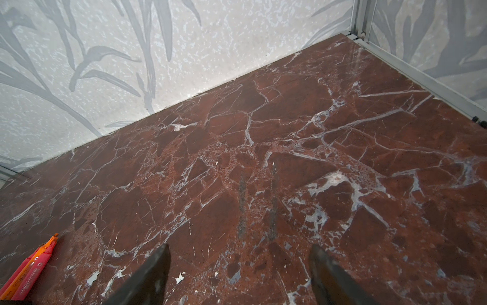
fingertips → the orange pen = 44.5 cm
